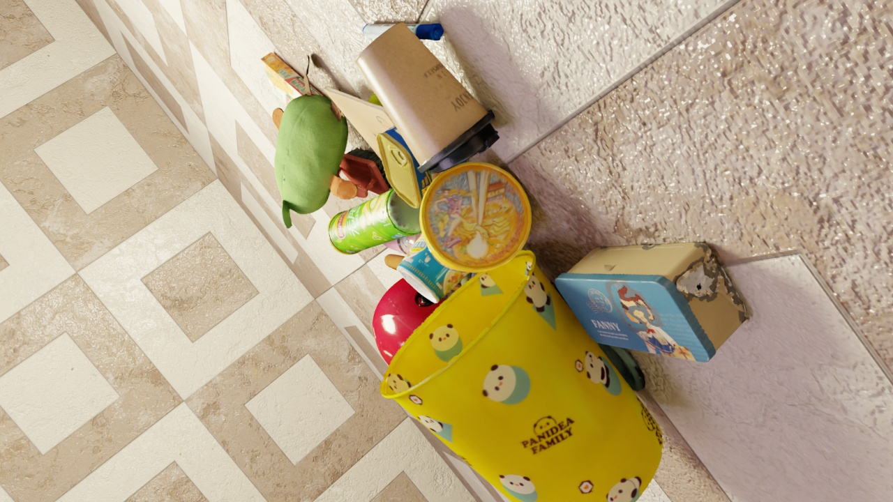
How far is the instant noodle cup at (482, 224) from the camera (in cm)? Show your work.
Edge pixels: (419, 217), (532, 217)
Actual size across the line of sight ≈ 12.8 cm
Size in pixels = 532 - 419 = 113 px
Focal length ≈ 640 px
Depth = focal length * actual size / size in pixels = 640 * 12.8 / 113 = 72.5 cm
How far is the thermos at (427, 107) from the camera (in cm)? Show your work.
Edge pixels: (388, 27), (467, 159)
Actual size across the line of sight ≈ 15.0 cm
Size in pixels = sqrt((467 - 388)^2 + (159 - 27)^2) = 154 px
Depth = focal length * actual size / size in pixels = 640 * 15.0 / 154 = 62.3 cm
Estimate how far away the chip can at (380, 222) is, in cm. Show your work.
Edge pixels: (328, 237), (418, 209)
Actual size across the line of sight ≈ 13.8 cm
Size in pixels = sqrt((418 - 328)^2 + (237 - 209)^2) = 94 px
Depth = focal length * actual size / size in pixels = 640 * 13.8 / 94 = 94.0 cm
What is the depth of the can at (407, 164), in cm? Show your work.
Edge pixels: (376, 135), (427, 187)
Actual size across the line of sight ≈ 8.2 cm
Size in pixels = sqrt((427 - 376)^2 + (187 - 135)^2) = 73 px
Depth = focal length * actual size / size in pixels = 640 * 8.2 / 73 = 71.9 cm
